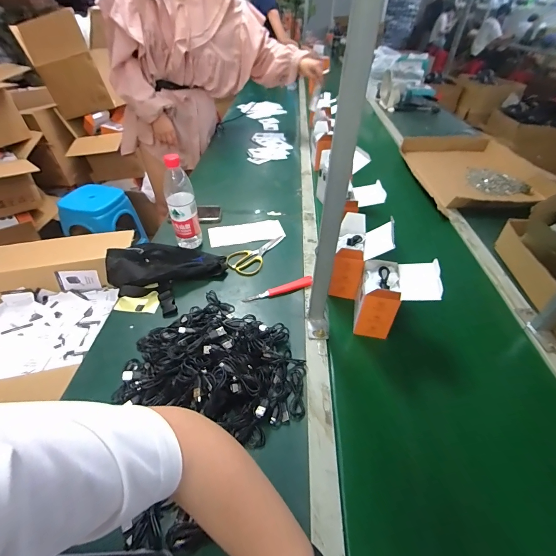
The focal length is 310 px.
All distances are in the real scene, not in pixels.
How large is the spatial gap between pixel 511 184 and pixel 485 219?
0.264 m

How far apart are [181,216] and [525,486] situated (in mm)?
762

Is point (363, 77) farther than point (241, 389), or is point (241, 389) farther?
point (241, 389)

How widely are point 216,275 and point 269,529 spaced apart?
1.693ft

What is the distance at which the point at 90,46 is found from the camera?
4.862ft

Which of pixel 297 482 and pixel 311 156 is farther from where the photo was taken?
pixel 311 156

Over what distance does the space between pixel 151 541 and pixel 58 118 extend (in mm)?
2125

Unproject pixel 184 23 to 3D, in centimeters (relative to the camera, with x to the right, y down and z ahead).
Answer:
(-32.1, -87.0, 105.7)

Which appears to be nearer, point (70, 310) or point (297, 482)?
point (297, 482)

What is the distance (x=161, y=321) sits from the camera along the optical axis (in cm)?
60.6

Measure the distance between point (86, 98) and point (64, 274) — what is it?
1.291 m

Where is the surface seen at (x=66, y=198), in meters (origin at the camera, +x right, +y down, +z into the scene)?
(-1.084, -0.409, 1.587)

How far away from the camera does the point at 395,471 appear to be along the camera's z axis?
0.515 metres

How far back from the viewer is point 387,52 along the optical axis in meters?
1.919

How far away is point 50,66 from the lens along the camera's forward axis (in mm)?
1557

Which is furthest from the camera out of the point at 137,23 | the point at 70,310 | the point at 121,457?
the point at 137,23

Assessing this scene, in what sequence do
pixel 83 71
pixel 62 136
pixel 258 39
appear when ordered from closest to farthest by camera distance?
pixel 258 39
pixel 83 71
pixel 62 136

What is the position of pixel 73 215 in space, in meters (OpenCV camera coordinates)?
(-1.002, -0.305, 1.515)

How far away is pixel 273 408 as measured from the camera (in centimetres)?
48.1

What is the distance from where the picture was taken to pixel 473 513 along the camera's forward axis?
41.5 cm

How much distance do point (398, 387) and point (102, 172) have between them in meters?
1.973

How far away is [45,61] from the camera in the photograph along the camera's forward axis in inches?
61.38

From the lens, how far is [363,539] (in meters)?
0.427
